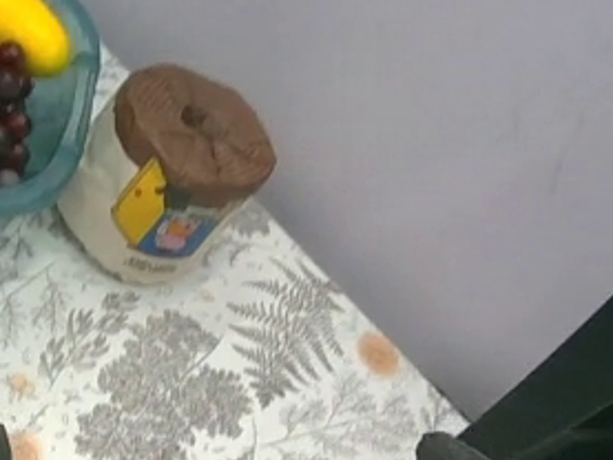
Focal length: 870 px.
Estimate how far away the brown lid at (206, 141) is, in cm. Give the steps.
True size ~ 11.1 cm
Edge pixels: (125, 84), (264, 182)
Size in pixels = sqrt((264 - 125)**2 + (182 - 84)**2) = 170 px
Distance = focal length * true size / size in pixels = 870 * 11.1 / 170 = 56.8 cm
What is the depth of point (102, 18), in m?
0.798
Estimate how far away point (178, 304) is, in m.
0.647
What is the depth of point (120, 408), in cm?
57.5
